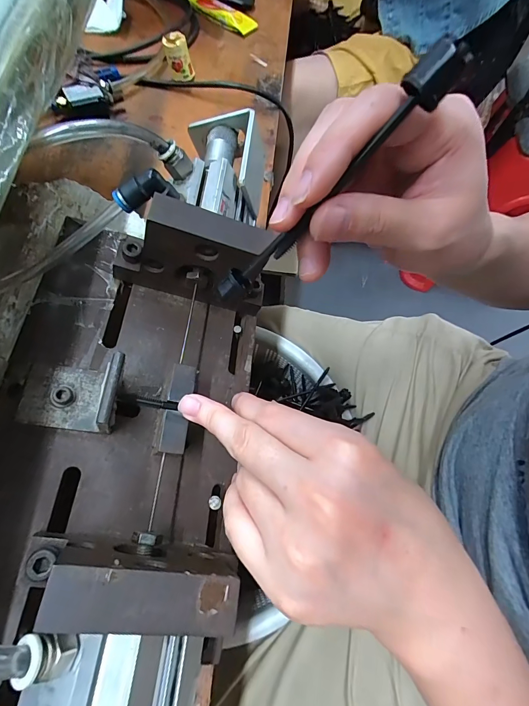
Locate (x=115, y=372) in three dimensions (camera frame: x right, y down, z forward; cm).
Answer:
(-7.3, 0.9, 16.4)

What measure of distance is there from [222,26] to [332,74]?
215 millimetres

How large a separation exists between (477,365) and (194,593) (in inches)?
15.45

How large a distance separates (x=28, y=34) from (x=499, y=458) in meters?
0.405

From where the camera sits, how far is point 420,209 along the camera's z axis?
5.80 inches

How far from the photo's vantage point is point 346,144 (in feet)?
0.397

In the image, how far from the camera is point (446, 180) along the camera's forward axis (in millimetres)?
149

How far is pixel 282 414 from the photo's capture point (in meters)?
0.157

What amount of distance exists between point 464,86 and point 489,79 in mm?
54

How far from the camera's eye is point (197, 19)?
438 mm

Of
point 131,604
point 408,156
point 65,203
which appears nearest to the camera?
point 131,604

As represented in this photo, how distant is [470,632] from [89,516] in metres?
0.181

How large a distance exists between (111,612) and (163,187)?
7.76 inches

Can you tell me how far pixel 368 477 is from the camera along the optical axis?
0.127m

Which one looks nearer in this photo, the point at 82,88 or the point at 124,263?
the point at 124,263

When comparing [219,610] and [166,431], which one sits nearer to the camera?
[219,610]

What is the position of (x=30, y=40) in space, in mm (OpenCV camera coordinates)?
(-123, -164, 169)

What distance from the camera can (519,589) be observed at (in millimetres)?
250

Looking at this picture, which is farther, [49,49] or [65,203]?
[65,203]

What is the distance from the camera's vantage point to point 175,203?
0.606 feet

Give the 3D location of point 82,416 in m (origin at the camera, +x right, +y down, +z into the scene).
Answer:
(-0.105, 0.036, 0.191)

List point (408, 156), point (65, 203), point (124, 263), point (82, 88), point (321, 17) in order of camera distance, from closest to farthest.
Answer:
1. point (408, 156)
2. point (124, 263)
3. point (65, 203)
4. point (82, 88)
5. point (321, 17)

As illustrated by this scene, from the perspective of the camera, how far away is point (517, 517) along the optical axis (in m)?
0.253
